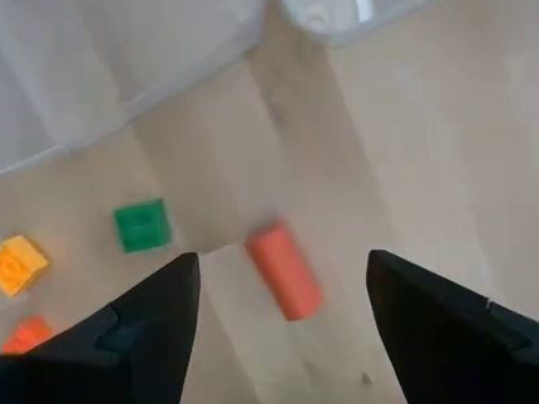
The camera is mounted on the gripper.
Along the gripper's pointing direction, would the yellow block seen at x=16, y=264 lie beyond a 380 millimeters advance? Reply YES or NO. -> NO
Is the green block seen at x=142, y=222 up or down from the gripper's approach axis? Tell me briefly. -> Move down.
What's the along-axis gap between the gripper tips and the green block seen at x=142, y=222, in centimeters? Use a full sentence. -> Along the tool axis, the green block seen at x=142, y=222 sits beyond the tool tip by 16.4 centimeters.
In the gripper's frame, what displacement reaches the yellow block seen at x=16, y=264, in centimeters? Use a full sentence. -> It's 18.2 centimeters to the left, 8.9 centimeters down and 17.2 centimeters forward.
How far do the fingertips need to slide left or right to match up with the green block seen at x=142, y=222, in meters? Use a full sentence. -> The left-right offset of the green block seen at x=142, y=222 with respect to the end effector is 0.082 meters to the left.
